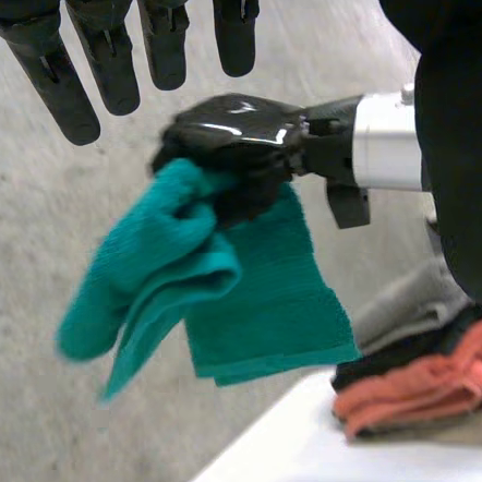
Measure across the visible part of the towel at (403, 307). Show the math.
True size: about 7.8 cm
Endpoints: (389, 284), (419, 332)
Size in pixels = sqrt((419 - 389)^2 + (332 - 284)^2) = 57 px
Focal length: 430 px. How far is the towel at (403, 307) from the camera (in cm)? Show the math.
Depth = focal length * true size / size in pixels = 430 * 7.8 / 57 = 58.8 cm
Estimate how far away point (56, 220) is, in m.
0.696
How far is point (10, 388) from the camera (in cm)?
58.5
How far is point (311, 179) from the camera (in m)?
1.237
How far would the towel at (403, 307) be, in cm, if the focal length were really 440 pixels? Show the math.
Depth = focal length * true size / size in pixels = 440 * 7.8 / 57 = 60.2 cm
